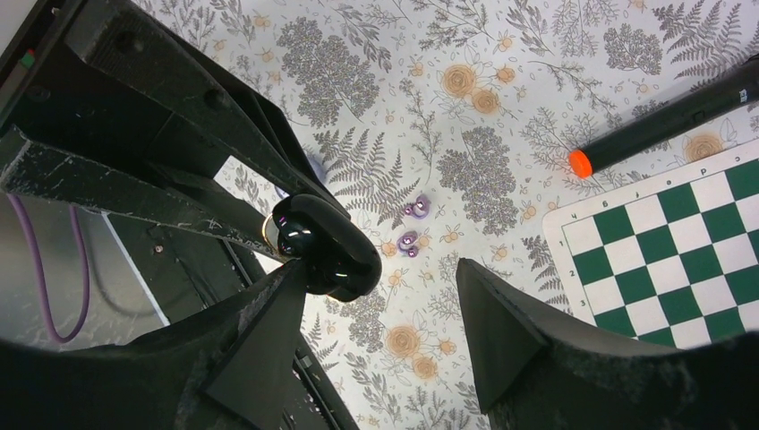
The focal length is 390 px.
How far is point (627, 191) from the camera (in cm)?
44.5
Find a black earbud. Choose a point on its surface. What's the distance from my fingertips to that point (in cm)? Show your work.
Where the fingertips would meet: at (381, 267), depth ≈ 14.9 cm
Black earbud: at (319, 237), depth ≈ 15.2 cm
Ahead = object depth − fingertip depth = 15.2 − 14.9 = 0.3 cm
Right of the fingertips ≈ -2.4 cm
Down from the fingertips ≈ -1.1 cm
Total distance = √(ahead² + right² + down²) = √(0.3² + (-2.4)² + (-1.1)²) = 2.7 cm
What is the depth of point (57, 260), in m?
0.541
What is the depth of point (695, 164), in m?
0.434
